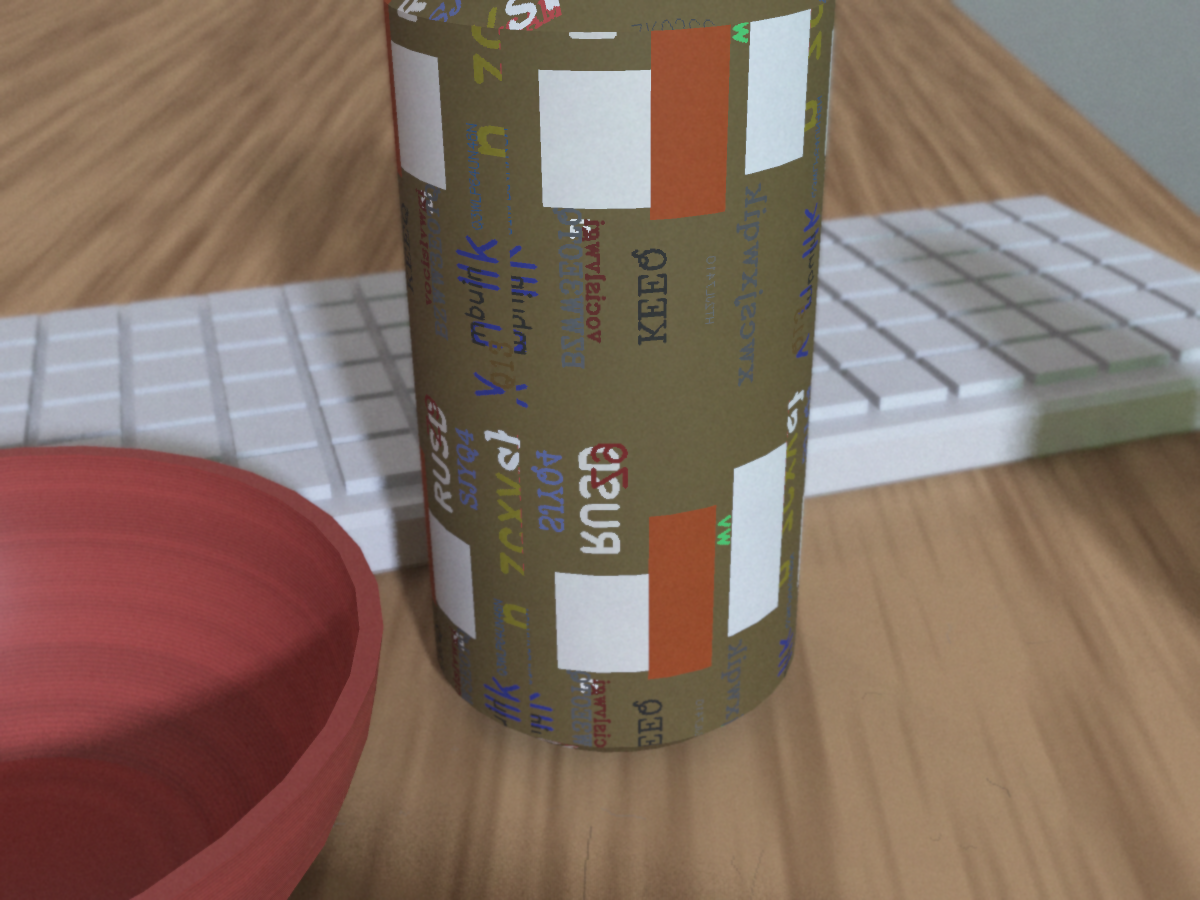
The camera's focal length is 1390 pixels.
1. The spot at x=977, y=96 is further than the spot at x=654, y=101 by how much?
432mm.
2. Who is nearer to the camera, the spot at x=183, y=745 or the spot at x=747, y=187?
The spot at x=747, y=187.
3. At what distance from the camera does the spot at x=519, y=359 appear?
186mm.
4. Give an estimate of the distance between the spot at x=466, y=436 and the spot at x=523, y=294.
26mm.
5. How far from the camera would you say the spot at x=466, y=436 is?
198mm.
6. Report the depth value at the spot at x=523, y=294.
182mm.
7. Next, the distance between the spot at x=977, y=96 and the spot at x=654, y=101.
472mm.
